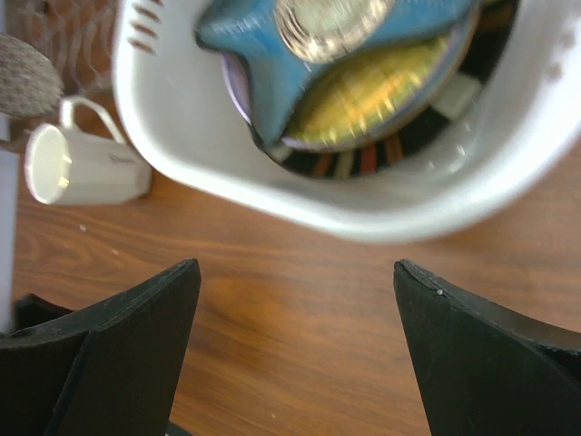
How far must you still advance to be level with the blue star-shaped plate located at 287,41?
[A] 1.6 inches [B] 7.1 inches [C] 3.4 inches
B
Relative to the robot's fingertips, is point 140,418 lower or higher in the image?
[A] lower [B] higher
A
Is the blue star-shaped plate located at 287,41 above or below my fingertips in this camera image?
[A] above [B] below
A
